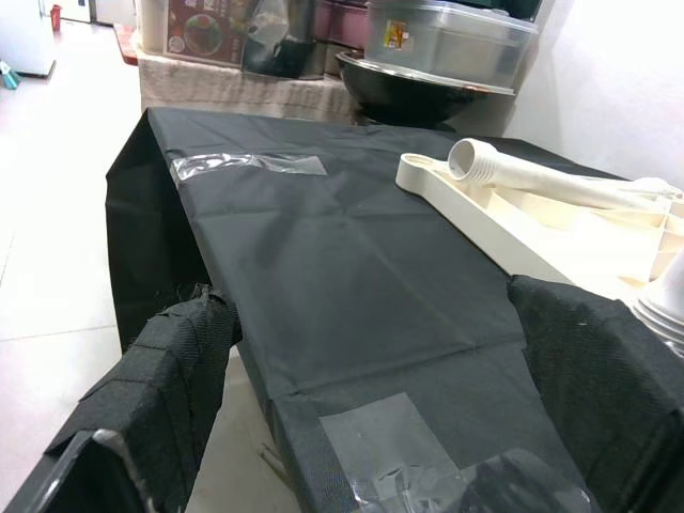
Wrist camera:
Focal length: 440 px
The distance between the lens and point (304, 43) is 1098 mm.
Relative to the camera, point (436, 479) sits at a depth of 194 mm.
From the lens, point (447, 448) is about 210 mm away.
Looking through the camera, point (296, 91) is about 1110 mm away.
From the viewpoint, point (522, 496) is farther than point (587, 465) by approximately 118 mm.
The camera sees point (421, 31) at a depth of 875 mm.
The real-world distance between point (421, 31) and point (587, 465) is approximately 939 mm.
